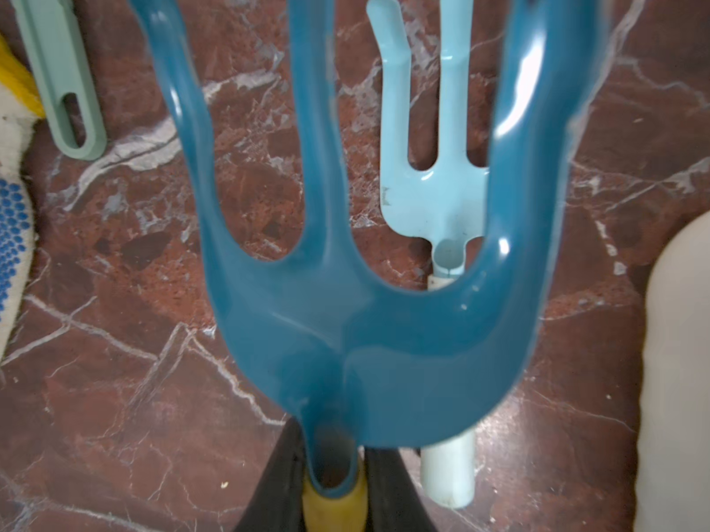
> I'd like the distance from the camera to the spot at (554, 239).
Approximately 15 cm.
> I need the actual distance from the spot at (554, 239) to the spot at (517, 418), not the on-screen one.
Approximately 9 cm.
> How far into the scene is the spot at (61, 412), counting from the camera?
Approximately 16 cm.
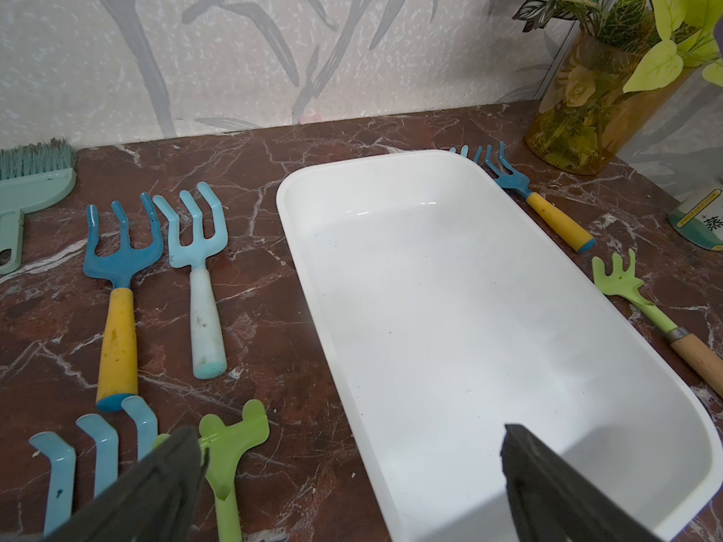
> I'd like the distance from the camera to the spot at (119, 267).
Approximately 29 cm.
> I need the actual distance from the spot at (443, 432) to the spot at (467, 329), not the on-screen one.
Approximately 10 cm.
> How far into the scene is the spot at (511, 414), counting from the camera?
Approximately 27 cm.
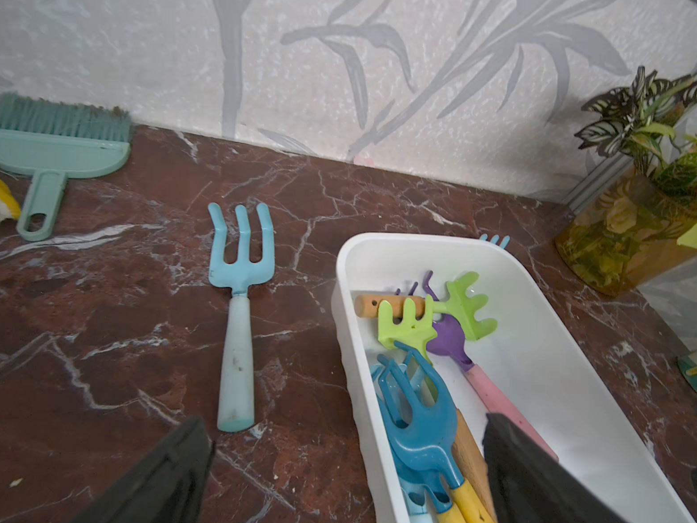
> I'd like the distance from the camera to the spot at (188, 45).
Approximately 37 cm.
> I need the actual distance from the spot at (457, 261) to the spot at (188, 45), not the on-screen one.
Approximately 42 cm.
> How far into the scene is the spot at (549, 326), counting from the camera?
Approximately 33 cm.
